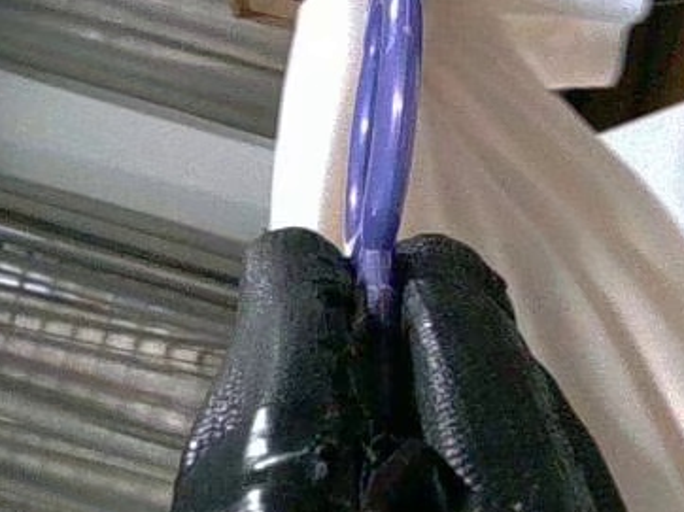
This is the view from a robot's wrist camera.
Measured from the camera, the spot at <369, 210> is 9.1 centimetres away.
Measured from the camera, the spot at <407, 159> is 9.4 centimetres away.
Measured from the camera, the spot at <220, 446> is 6.4 centimetres away.
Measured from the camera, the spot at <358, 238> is 9.1 centimetres away.
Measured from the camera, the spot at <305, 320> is 7.5 centimetres away.
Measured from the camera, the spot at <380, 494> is 6.3 centimetres away.
